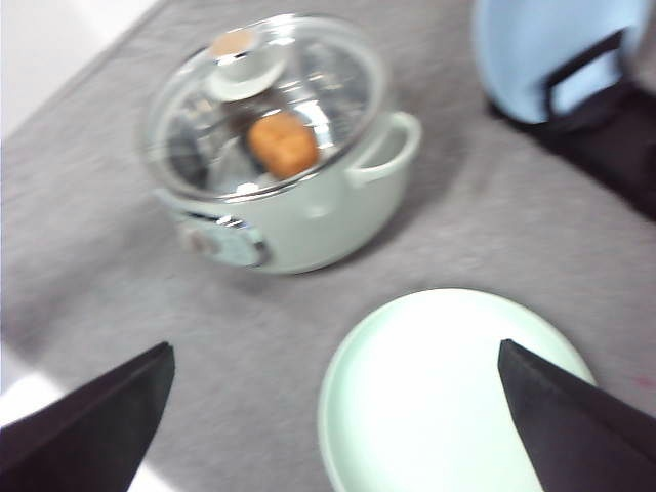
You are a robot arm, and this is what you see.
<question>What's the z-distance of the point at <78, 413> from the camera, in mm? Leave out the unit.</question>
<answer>78</answer>
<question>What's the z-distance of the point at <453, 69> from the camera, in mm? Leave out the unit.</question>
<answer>588</answer>
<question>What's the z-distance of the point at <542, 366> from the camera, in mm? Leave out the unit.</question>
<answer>94</answer>
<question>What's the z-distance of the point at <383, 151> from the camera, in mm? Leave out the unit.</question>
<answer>390</answer>
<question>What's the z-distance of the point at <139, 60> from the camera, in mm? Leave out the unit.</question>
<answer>804</answer>
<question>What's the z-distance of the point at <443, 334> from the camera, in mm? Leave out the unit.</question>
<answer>394</answer>
